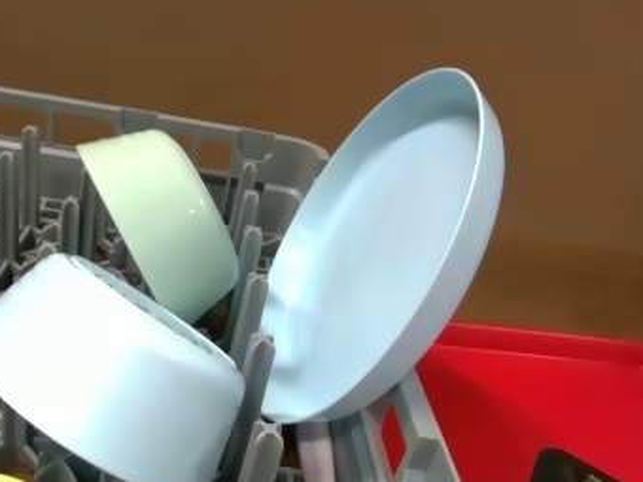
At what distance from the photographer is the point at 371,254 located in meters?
0.33

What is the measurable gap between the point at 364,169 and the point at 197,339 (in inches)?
6.42

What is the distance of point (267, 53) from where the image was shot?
22.21 inches

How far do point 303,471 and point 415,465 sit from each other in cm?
8.7

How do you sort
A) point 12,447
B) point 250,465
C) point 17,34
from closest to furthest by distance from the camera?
point 250,465, point 12,447, point 17,34

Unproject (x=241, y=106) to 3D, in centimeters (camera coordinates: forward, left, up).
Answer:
(58.3, 7.8, 12.7)

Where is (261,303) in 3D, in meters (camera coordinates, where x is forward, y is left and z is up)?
(0.307, 0.031, -0.031)

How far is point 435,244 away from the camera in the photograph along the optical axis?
11.13 inches

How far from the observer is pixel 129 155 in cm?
29.8

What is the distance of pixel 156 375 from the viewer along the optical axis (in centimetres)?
20.0

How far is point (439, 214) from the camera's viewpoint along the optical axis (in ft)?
0.96

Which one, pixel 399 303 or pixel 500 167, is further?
pixel 399 303

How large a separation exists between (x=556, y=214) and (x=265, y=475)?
0.55 metres

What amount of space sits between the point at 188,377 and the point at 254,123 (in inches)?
16.45

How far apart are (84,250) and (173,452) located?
0.18 m

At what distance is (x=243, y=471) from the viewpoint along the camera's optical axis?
229 millimetres

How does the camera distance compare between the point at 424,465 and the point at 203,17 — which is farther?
the point at 203,17

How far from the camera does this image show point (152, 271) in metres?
0.28

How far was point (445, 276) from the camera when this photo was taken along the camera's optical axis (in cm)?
22.1

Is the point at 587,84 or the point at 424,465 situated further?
the point at 587,84

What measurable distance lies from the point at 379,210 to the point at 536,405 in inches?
7.32

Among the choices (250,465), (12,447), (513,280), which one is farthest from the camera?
(513,280)

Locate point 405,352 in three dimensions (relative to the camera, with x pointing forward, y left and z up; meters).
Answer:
(0.229, -0.030, -0.041)
